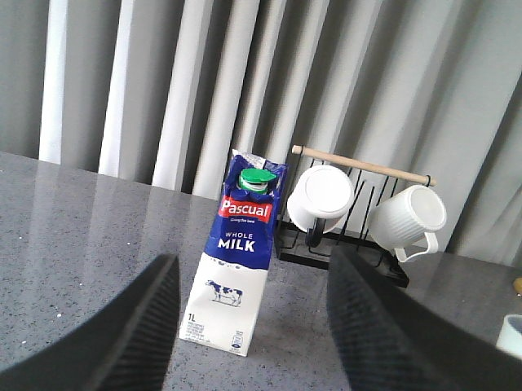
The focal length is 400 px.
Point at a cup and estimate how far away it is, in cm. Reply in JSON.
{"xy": [409, 217], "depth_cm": 61.0}
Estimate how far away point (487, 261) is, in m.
0.880
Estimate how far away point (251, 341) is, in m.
0.455
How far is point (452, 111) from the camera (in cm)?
80.9
